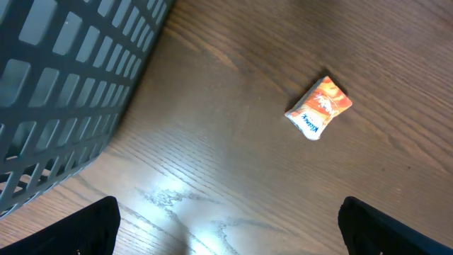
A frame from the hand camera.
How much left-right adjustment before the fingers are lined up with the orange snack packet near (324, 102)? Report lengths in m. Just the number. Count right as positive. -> 0.126
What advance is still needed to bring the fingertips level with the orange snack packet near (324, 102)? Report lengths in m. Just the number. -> 0.212
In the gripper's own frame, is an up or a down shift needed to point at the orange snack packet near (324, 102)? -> down
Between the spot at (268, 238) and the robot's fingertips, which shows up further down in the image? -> the spot at (268, 238)
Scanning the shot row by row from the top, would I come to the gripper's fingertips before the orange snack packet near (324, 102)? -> no
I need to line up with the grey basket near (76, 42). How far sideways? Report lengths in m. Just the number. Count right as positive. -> -0.098
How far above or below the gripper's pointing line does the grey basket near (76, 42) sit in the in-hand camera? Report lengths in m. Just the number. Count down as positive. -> -0.057
